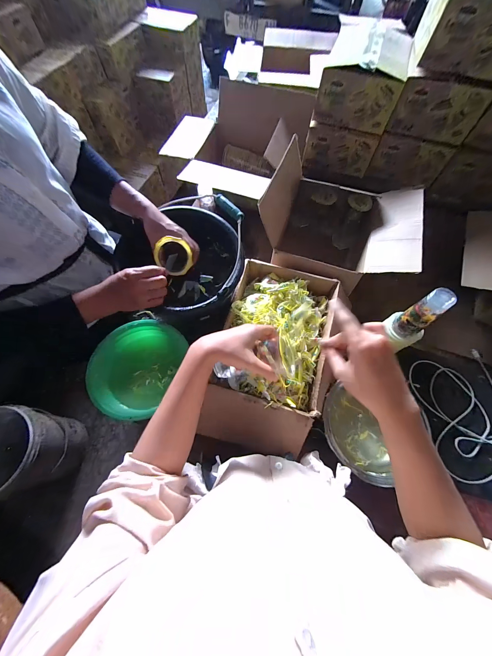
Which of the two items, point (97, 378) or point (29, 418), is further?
point (29, 418)

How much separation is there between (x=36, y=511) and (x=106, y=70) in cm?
212.2

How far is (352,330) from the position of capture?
27.0 cm

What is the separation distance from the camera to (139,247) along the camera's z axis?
1.648 ft

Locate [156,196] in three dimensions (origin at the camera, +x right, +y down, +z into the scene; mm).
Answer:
(-559, -823, 1493)

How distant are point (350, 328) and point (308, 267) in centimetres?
37.1

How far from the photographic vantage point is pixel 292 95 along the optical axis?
768 mm

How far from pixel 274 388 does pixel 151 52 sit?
194.2 cm

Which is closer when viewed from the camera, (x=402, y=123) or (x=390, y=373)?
(x=390, y=373)

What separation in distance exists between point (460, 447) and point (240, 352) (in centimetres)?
60.5

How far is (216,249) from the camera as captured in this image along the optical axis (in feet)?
1.935

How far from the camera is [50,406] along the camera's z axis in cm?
102.5

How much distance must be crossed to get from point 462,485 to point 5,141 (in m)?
1.023

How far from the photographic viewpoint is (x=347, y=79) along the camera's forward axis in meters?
0.702

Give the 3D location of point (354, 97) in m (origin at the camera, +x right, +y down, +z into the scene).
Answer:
(0.332, -0.704, 0.728)

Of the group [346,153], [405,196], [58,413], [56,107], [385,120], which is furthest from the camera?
[58,413]

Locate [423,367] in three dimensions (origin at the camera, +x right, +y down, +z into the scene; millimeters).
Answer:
(477, 105, 641)

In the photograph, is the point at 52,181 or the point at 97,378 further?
the point at 97,378

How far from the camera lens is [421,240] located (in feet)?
1.936

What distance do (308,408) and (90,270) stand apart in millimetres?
560

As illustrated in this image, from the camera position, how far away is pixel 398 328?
0.519 meters

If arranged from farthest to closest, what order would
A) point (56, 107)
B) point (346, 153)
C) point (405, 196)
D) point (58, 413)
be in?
point (58, 413) > point (346, 153) > point (405, 196) > point (56, 107)

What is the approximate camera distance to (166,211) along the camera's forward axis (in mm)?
540
